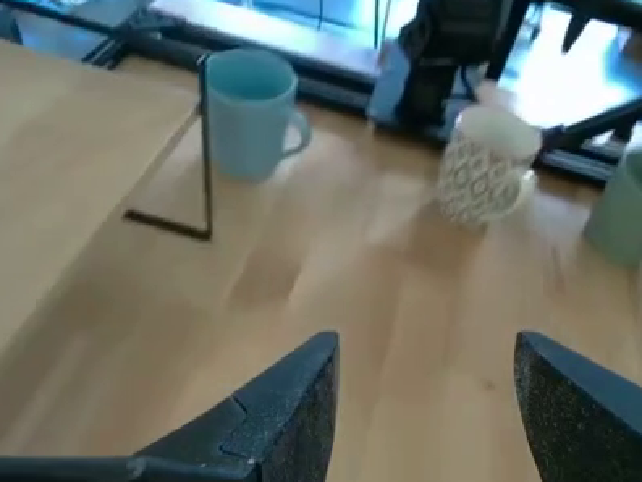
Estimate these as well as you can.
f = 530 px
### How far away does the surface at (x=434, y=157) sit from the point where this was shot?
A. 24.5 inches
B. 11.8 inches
A

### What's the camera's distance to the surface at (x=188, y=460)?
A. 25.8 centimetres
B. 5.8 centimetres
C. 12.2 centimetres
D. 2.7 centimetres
B

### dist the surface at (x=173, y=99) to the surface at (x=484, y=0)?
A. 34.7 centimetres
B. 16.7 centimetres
A

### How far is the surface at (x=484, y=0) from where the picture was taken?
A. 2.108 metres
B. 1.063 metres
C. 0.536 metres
C

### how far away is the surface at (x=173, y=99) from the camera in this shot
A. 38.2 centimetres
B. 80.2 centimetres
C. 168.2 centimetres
A

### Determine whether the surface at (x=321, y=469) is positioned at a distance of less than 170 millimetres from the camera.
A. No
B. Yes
B

